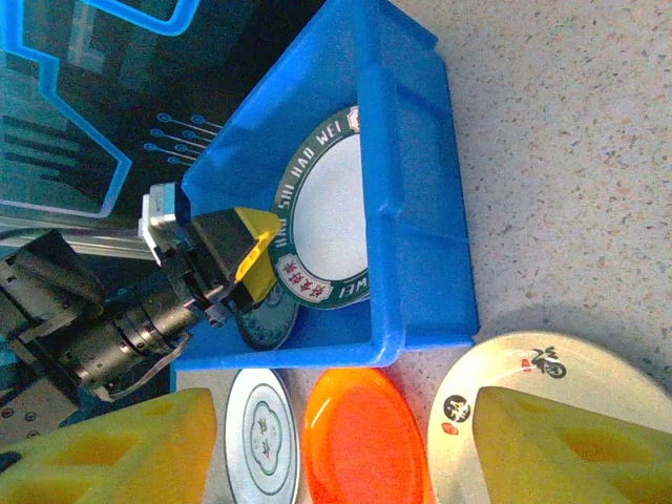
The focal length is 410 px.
**How far to the side of the end effector does the cream plate located at (525, 368) lie?**
106 mm right.

**The gripper should point straight at the grey-white plate located at (260, 441). How far must it move in each in-plane direction?**
91 mm left, 328 mm down.

**left or right for the teal-patterned plate located at (263, 320)**
Left.

**am i left of the blue plastic bin located at (421, 189)
(Y/N)**
Y.

**How far to the left or right of where the gripper is pointing is the orange plate located at (361, 441)?**
18 mm right.

**What's the camera's distance to the cream plate located at (525, 368)?**
~236 mm.

**What's the camera's distance to the orange plate located at (361, 441)?**
~340 mm.

